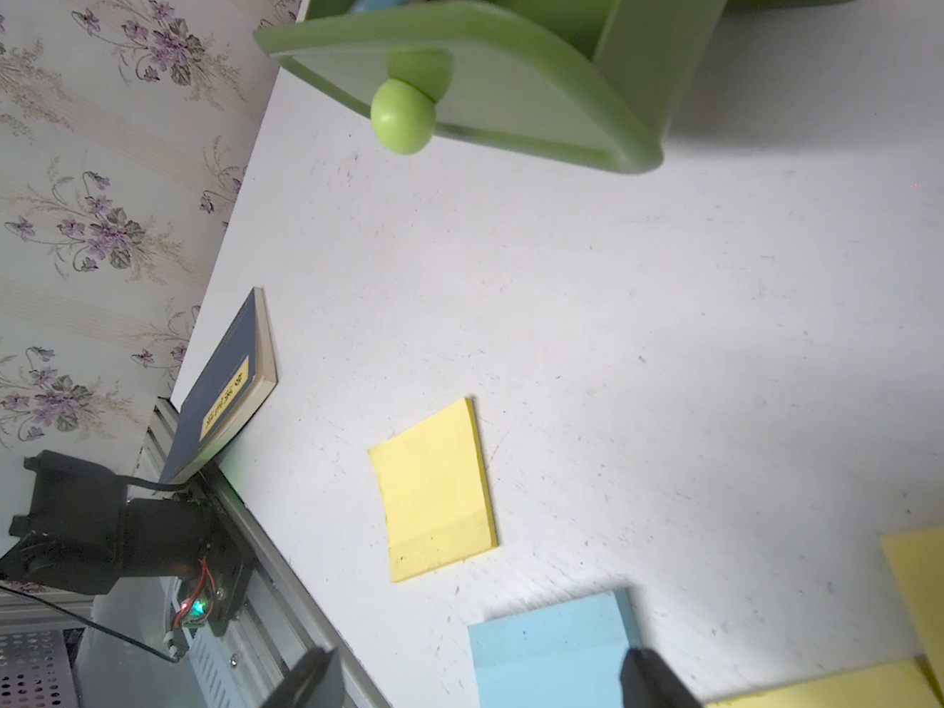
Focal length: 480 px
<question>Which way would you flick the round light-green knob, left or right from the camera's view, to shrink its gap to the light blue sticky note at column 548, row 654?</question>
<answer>Right.</answer>
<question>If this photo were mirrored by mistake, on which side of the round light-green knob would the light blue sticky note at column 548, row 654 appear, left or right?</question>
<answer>Left.</answer>
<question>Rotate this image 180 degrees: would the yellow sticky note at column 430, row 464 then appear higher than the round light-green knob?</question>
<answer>Yes.</answer>
